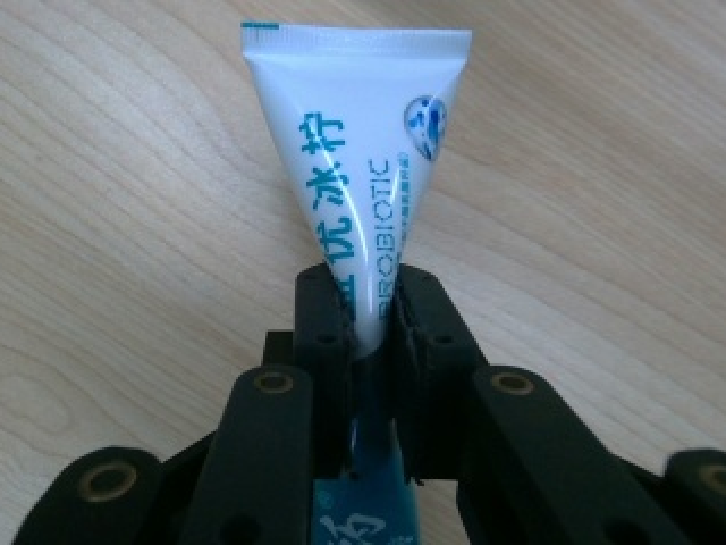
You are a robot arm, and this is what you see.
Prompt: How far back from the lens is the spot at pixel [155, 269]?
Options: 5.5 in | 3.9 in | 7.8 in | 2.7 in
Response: 5.5 in

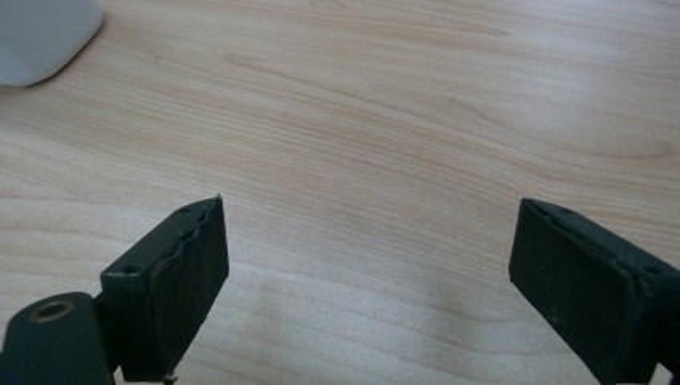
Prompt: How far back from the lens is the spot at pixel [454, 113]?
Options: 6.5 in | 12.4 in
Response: 6.5 in

